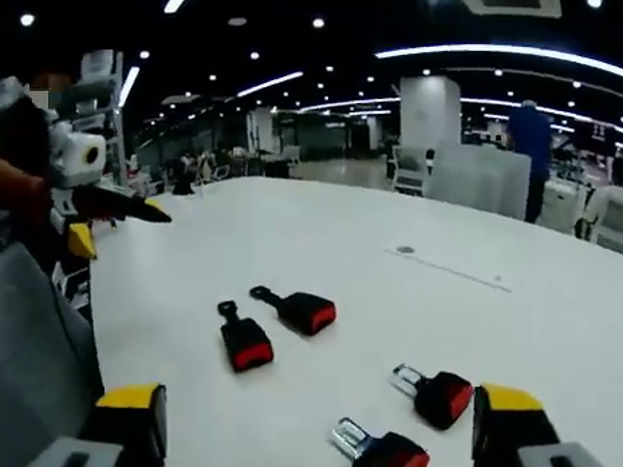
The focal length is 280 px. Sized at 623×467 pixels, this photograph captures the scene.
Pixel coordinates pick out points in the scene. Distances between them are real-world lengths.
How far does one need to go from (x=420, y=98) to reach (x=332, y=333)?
551.6 cm

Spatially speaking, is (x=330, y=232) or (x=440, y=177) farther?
(x=440, y=177)

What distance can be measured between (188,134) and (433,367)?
6.835 metres

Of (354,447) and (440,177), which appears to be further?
(440,177)

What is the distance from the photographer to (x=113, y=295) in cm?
44.2

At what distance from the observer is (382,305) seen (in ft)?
1.293

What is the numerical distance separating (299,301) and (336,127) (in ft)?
20.821

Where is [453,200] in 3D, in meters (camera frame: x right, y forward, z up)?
(0.593, 1.075, 0.152)

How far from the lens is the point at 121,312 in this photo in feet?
1.267

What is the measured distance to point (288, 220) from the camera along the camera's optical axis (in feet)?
2.780

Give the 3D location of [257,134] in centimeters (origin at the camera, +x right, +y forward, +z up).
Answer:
(-122.1, 619.5, 232.1)

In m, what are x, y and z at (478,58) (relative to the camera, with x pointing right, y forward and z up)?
(2.844, 3.512, 3.111)

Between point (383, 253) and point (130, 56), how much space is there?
14.798 feet

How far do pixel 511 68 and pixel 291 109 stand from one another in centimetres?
484.4

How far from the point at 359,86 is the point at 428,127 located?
1945 millimetres

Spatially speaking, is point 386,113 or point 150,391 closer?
point 150,391

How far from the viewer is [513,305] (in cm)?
35.9

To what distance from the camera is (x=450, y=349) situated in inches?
11.44

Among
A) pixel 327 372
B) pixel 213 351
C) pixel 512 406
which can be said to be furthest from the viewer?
pixel 213 351

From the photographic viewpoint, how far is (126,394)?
0.080 meters

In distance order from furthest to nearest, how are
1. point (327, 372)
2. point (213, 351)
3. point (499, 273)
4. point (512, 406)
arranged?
point (499, 273) > point (213, 351) > point (327, 372) > point (512, 406)

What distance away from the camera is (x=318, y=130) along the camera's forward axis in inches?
245.03

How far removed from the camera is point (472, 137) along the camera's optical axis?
18.132ft
